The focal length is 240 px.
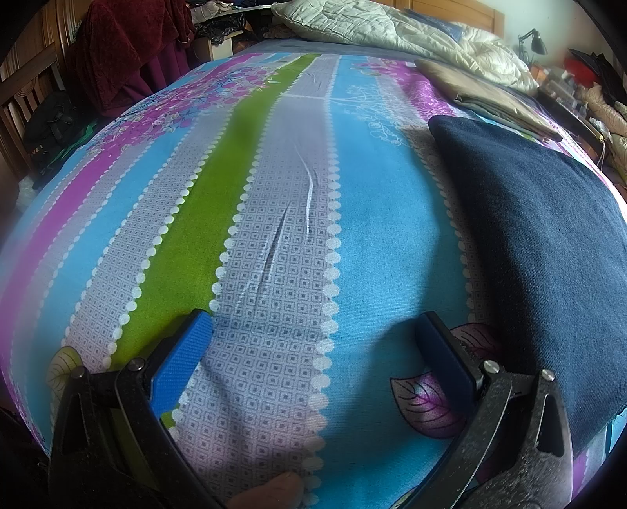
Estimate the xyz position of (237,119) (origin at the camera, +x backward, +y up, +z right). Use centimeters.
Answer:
(-21.1, 13.6, -7.1)

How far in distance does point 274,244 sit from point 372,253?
0.165ft

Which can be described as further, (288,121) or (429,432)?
(288,121)

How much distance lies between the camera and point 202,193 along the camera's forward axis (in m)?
0.147

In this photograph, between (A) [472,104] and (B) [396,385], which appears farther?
(A) [472,104]

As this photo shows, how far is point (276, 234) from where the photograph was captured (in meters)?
0.127

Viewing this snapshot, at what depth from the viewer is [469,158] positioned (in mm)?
130

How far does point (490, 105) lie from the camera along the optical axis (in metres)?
0.255

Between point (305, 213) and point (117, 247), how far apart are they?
0.412 ft

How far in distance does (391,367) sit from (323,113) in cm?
22.9

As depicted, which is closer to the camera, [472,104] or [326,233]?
[326,233]

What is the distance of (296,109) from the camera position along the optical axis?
221 millimetres

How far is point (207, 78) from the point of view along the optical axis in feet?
1.167

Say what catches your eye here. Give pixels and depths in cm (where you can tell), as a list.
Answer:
- bright striped bedspread [275,234]: 12.7 cm
- wooden chair [31,70]

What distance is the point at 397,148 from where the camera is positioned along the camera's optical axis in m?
0.179

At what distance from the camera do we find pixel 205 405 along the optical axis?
78 millimetres

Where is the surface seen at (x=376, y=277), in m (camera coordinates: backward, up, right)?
(-0.112, -0.011, 0.033)

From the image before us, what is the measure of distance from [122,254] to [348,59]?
59.7 centimetres
